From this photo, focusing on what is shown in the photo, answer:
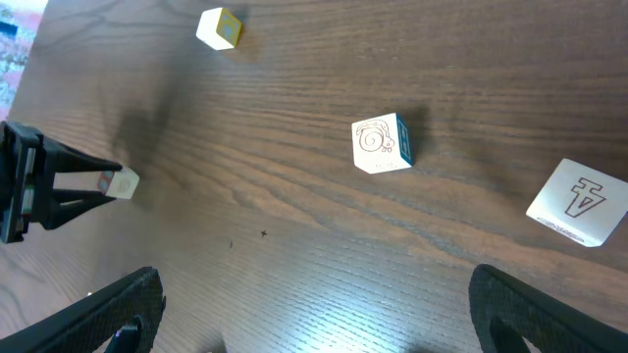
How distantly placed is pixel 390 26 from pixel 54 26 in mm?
777

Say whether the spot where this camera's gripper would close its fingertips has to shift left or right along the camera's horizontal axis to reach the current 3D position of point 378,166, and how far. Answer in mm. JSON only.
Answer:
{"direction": "right", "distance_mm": 44}

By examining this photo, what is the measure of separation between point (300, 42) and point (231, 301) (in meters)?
0.241

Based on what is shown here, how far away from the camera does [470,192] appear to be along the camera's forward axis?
195mm

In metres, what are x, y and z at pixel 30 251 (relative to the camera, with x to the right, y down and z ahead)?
(-0.447, 0.122, 0.503)

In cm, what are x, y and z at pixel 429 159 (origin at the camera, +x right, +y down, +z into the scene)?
(7.9, -1.1, 21.2)

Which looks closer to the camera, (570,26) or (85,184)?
(570,26)

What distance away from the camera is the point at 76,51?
583 millimetres

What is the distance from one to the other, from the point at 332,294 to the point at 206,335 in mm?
132

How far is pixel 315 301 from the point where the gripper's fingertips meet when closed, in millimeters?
150

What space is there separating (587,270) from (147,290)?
0.654 feet

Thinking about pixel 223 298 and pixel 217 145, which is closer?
pixel 223 298

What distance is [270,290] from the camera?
0.837 feet

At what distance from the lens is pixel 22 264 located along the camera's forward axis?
50.9 centimetres

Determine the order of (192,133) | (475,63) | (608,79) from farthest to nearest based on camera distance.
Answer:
1. (192,133)
2. (475,63)
3. (608,79)

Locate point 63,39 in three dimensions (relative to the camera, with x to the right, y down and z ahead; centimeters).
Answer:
(-49.7, -27.2, 63.2)

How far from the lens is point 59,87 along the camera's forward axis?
1.929 feet

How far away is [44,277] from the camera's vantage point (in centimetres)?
46.0

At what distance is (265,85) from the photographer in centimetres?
30.7

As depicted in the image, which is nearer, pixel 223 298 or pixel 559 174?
pixel 559 174

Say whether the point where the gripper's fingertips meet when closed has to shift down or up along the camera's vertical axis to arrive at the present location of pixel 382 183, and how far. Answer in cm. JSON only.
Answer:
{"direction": "up", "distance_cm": 2.9}

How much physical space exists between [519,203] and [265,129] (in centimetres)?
20.6

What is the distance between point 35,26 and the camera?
93.3cm

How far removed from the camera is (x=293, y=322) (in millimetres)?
239

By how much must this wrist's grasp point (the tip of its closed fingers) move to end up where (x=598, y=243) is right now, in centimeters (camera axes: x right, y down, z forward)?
(12.6, -0.5, 4.3)

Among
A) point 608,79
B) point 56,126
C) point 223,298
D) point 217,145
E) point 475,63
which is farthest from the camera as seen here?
point 56,126

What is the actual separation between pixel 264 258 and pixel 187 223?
0.350ft
